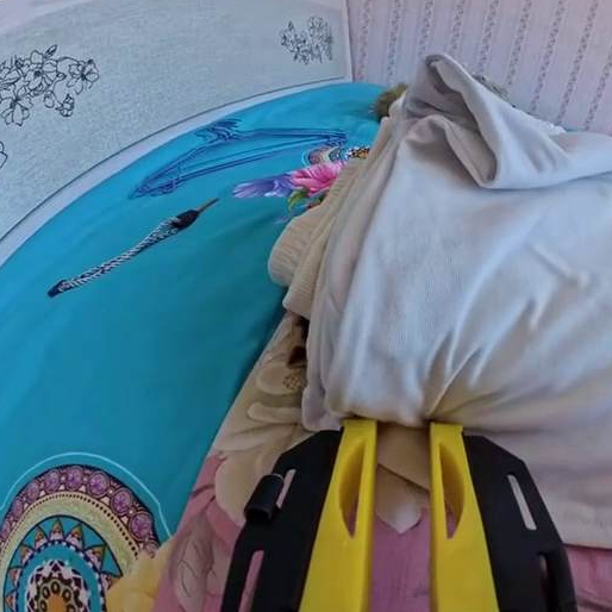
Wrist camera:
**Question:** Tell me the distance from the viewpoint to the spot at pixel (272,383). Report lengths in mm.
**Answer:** Somewhere near 250 mm.

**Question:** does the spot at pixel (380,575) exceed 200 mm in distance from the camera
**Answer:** nope

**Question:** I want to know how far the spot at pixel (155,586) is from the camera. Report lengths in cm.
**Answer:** About 15.5 cm.

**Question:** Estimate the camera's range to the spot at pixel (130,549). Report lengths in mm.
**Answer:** 178 mm, roughly.

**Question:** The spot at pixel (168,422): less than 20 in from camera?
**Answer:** yep

